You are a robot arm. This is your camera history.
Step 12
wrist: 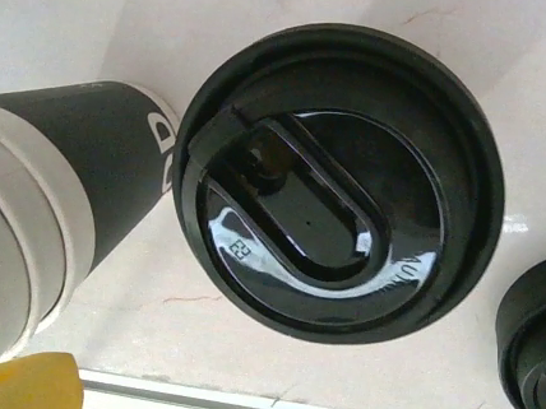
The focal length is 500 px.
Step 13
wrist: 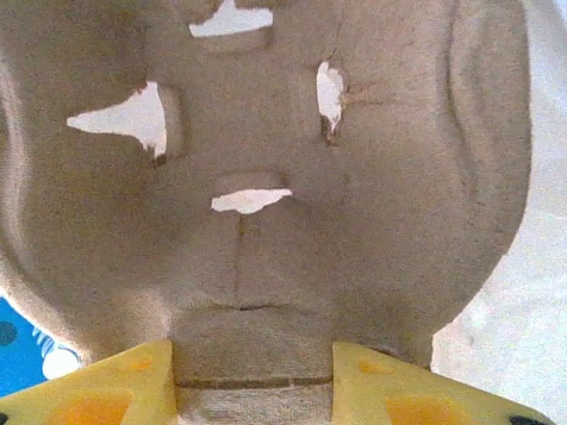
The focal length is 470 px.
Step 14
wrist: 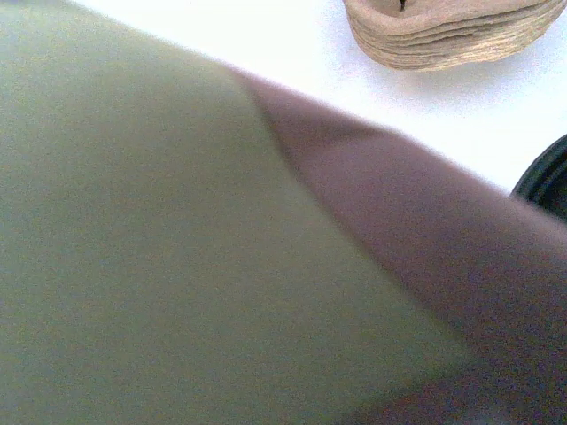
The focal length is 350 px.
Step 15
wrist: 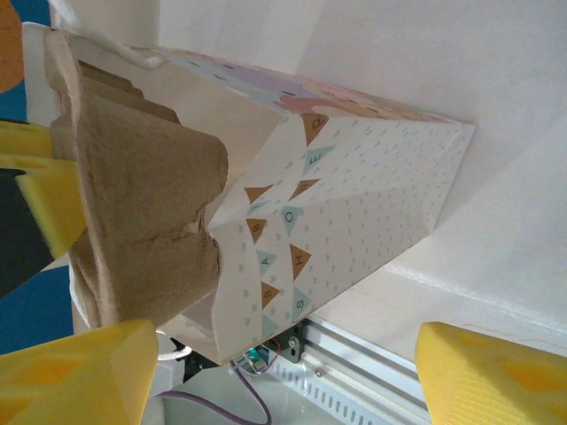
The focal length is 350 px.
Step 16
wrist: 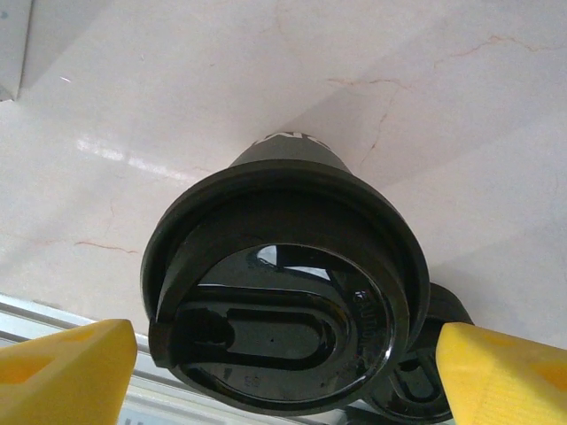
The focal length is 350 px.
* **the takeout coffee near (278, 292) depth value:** 8.9 centimeters
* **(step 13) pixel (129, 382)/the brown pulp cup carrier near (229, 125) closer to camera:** pixel (129, 382)
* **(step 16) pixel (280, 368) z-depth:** 9.9 centimeters
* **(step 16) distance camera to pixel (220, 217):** 9.0 centimeters
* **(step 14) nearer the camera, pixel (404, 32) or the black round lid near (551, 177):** the black round lid near (551, 177)
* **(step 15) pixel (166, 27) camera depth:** 53.8 centimeters
